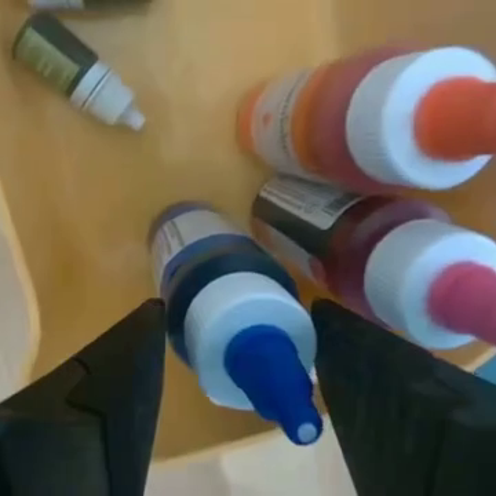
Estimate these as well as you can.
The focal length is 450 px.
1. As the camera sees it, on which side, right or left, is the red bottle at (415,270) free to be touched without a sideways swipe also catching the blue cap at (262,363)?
Right
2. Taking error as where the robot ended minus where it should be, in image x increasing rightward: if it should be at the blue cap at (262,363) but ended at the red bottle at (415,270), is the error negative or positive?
Positive
